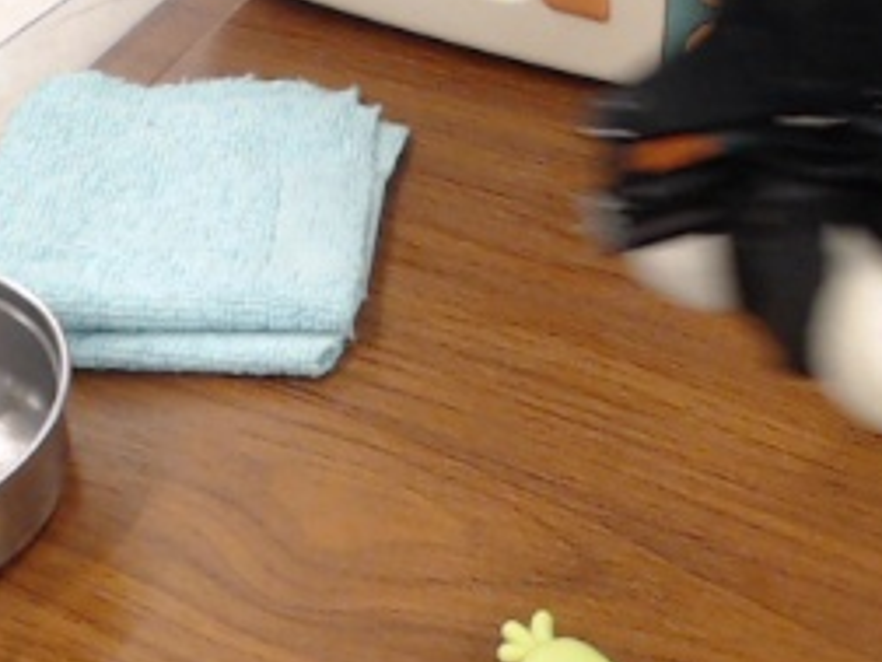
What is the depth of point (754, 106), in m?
0.376
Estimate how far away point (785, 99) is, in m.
0.378
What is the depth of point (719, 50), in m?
0.389
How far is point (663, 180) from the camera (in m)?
0.392
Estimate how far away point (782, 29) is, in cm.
37.7
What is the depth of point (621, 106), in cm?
37.7
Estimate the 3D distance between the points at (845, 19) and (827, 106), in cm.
1.7
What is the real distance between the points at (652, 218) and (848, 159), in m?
0.041
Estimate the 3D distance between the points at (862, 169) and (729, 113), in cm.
3.9
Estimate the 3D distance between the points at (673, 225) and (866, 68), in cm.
4.5
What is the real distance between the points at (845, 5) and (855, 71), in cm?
1.5
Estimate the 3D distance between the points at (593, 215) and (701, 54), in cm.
3.5
